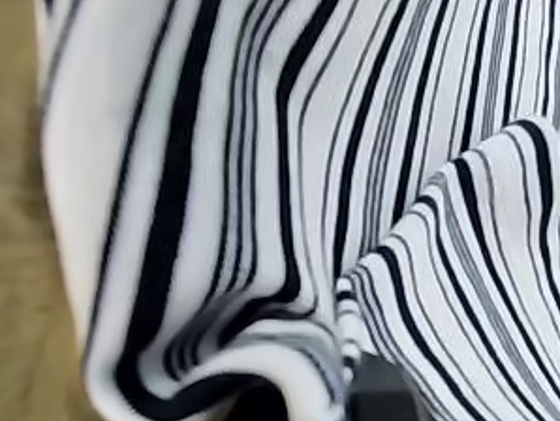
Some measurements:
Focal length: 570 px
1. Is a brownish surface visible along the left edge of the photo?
Yes, it is.
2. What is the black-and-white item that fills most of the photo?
A piece of striped fabric
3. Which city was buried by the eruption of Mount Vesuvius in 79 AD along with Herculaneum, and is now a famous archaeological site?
The city was Pompeii.
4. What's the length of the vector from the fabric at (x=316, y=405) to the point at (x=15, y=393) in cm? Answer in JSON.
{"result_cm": 4.4}
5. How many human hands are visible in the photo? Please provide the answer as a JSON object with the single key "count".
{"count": 0}
